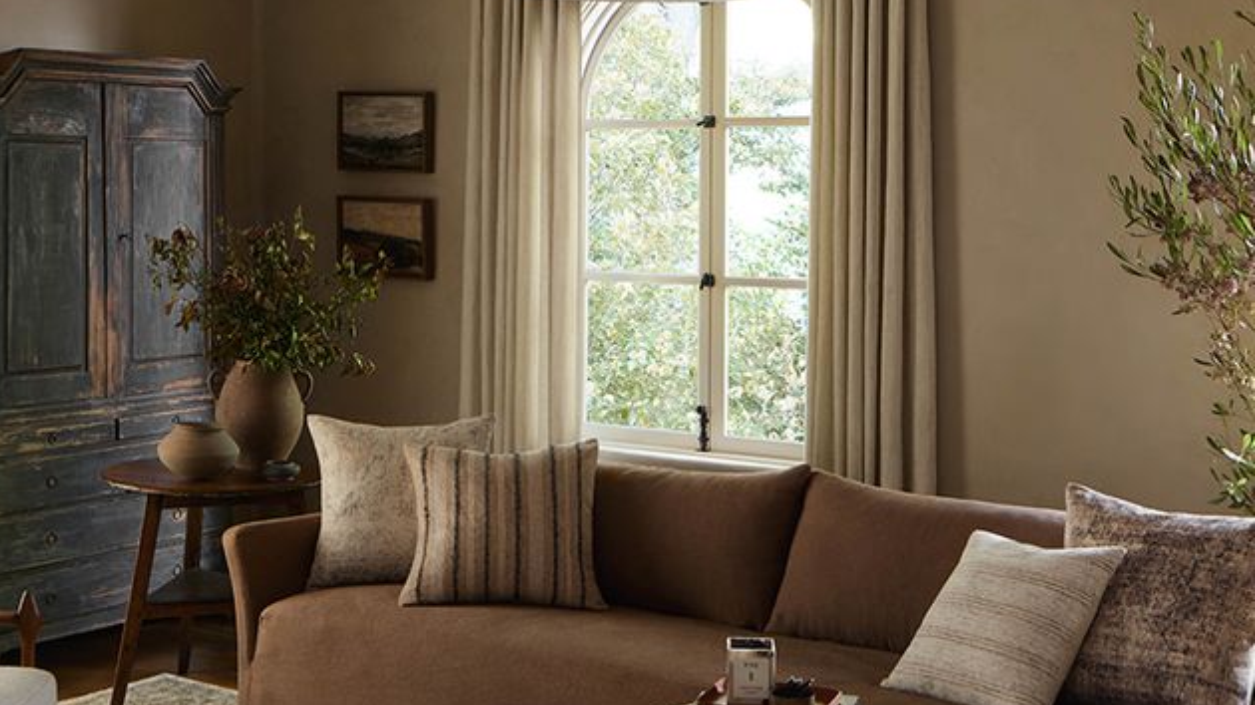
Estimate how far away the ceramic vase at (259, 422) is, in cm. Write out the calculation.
Opposite edges: (255, 364), (255, 468)
Real size ≈ 29.4 cm
Size in the image = 468 − 364 = 104 px
Focal length ≈ 2000 px
Distance from the camera = focal length × real size / size in the image = 2000 × 29.4 / 104 = 565.4 cm
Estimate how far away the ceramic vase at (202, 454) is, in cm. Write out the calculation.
Opposite edges: (156, 450), (239, 450)
Real size ≈ 22.8 cm
Size in the image = 239 − 156 = 83 px
Distance from the camera = focal length × real size / size in the image = 2000 × 22.8 / 83 = 549.4 cm
